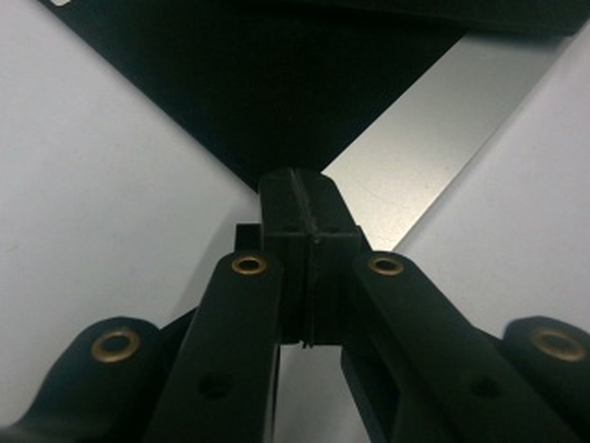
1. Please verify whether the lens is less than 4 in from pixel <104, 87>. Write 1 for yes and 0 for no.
0
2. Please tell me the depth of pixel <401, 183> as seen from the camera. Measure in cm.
Approx. 12.3 cm
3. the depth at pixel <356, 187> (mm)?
Approx. 120 mm
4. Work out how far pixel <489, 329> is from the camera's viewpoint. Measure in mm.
Approx. 108 mm
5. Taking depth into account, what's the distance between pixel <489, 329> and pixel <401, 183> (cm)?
Approx. 4.7 cm
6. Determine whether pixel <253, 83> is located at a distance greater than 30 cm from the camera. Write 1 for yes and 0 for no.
0
